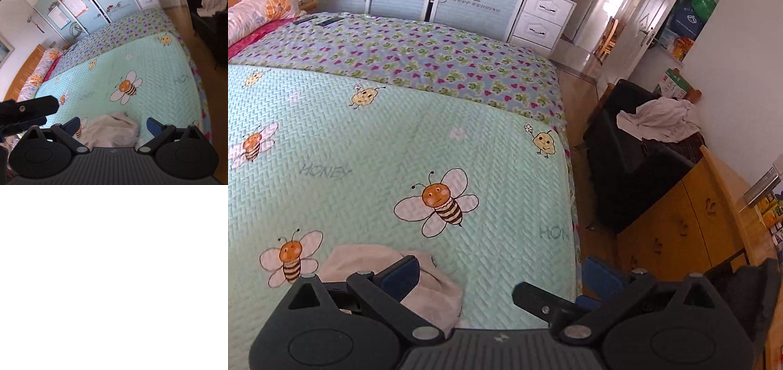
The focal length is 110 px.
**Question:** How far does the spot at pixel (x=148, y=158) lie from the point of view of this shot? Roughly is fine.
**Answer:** The distance from the camera to the spot at pixel (x=148, y=158) is 5 centimeters.

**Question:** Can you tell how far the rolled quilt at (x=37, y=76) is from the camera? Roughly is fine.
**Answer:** The camera is separated from the rolled quilt at (x=37, y=76) by 133 centimeters.

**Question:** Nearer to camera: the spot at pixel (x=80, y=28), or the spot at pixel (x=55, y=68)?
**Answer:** The spot at pixel (x=80, y=28) and the spot at pixel (x=55, y=68) differ in depth, and the closer of them is the spot at pixel (x=55, y=68).

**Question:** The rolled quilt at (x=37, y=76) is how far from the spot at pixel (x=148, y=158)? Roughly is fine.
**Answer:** The spot at pixel (x=148, y=158) and the rolled quilt at (x=37, y=76) sit about 177 centimeters from each other.

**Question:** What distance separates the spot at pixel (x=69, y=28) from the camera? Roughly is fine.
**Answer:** The z-distance from the camera to the spot at pixel (x=69, y=28) is 217 centimeters.

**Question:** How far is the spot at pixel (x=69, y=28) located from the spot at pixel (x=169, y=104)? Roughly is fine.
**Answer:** The spot at pixel (x=169, y=104) lies at a distance from the spot at pixel (x=69, y=28) of about 279 centimeters.

